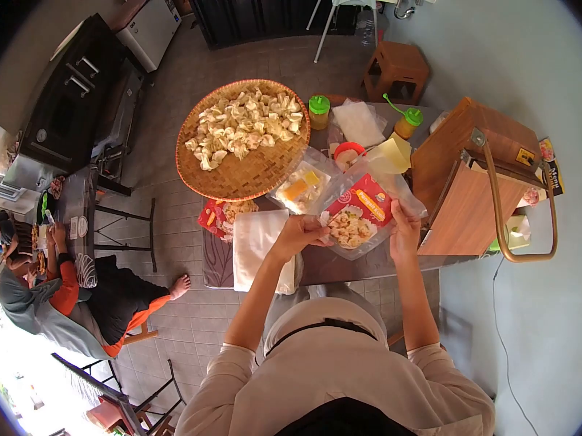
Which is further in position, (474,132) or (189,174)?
(189,174)

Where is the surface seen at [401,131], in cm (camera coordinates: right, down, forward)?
(36.2, -29.2, 64.0)

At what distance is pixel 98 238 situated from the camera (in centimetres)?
135.4

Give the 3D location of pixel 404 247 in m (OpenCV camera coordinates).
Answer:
(0.194, 0.050, 0.347)

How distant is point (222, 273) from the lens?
63.3cm

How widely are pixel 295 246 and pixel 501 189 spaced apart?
1.943ft

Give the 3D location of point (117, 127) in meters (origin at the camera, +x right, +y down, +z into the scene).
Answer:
(-1.391, -0.731, 1.274)

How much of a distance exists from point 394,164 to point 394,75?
84.4cm

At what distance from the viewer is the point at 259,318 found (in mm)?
374

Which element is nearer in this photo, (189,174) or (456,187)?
(456,187)

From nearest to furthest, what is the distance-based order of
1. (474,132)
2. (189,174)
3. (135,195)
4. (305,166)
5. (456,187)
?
(474,132) → (456,187) → (305,166) → (189,174) → (135,195)

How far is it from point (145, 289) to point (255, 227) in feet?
3.462

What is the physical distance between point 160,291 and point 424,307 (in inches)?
54.04

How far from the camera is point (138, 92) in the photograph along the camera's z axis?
1.489m

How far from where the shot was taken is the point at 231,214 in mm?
663

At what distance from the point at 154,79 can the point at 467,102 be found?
8.287ft

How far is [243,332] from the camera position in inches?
14.05

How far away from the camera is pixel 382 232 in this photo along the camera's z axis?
0.393 m

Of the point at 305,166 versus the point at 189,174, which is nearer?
the point at 305,166

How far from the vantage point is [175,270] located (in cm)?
137.9

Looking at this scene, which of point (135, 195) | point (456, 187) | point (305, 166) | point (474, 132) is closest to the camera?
point (474, 132)

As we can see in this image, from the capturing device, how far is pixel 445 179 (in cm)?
44.2

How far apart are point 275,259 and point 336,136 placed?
47.5cm
